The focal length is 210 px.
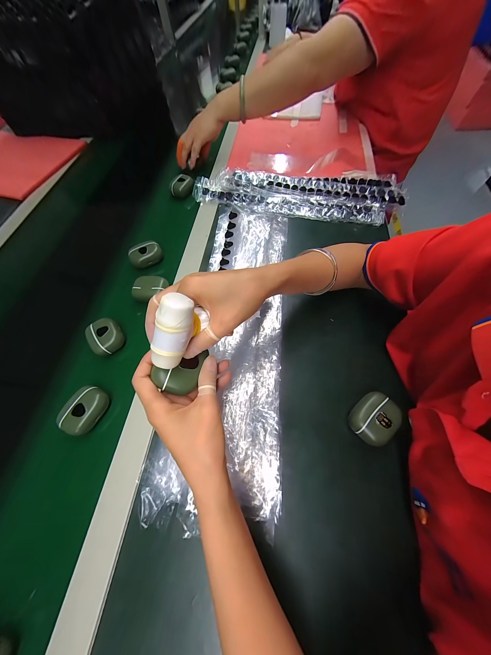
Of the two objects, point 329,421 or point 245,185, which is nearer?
point 329,421

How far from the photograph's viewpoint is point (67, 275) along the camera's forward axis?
74.1 centimetres

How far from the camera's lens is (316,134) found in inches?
22.91

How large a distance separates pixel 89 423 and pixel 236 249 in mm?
350

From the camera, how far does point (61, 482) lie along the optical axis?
25.35 inches

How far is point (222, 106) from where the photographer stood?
45.2 centimetres

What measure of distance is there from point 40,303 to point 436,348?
1.03m

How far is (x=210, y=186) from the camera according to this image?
464 mm

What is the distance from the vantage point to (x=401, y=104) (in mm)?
508

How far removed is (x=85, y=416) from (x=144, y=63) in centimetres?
106.3

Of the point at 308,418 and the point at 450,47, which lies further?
the point at 450,47

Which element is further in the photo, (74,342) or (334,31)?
(74,342)

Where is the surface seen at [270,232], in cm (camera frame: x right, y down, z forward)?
(4.9, -18.7, 41.5)

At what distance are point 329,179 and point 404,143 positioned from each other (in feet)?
1.10

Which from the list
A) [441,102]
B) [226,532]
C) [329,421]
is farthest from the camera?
[441,102]

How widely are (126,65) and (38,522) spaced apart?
4.318 ft

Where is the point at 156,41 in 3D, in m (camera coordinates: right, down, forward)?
(-0.353, -1.135, 0.839)

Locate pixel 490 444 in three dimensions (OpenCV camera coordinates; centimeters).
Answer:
(18.5, 8.9, 16.0)

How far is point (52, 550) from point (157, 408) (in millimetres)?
739

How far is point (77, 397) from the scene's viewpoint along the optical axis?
0.28 metres

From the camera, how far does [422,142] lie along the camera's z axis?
58.9cm

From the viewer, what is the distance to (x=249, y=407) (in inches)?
11.03

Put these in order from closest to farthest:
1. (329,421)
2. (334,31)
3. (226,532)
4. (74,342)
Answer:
(226,532)
(329,421)
(334,31)
(74,342)
